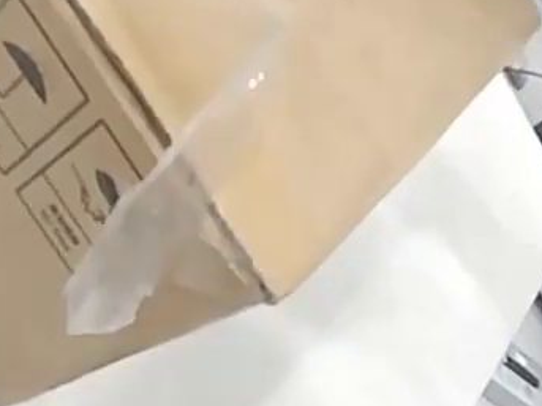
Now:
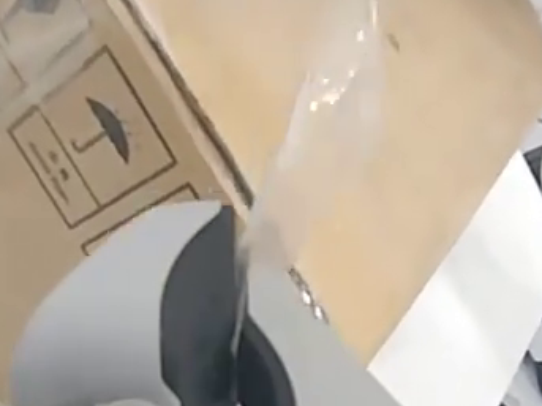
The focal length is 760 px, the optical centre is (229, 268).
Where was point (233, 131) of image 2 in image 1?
[144, 66]
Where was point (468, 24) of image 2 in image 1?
out of view
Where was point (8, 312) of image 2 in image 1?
out of view
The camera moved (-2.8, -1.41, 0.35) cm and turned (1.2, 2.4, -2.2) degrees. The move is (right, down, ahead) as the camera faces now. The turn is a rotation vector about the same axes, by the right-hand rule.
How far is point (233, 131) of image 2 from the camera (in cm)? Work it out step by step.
Match in image 1: (144, 66)
Lens distortion: small
With the camera's turn undone = (144, 66) rotated by (-1.2, -2.4, 2.2) degrees = (120, 78)
Disparity in x = 120 − 233 = -113 px
Pixels from centre = 120 − 229 = -109 px
Depth = (focal length × move right − pixels from centre × move ahead) ÷ disparity = (760 × (-2.8) − (-109) × 0.35) ÷ (-113) = (-2128 − (-38.15)) ÷ (-113) = -2089.85 ÷ (-113) = 18.5 cm
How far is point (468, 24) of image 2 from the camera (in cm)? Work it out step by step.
Match in image 1: out of view, so can't triangulate
Depth ≈ 33.1 cm
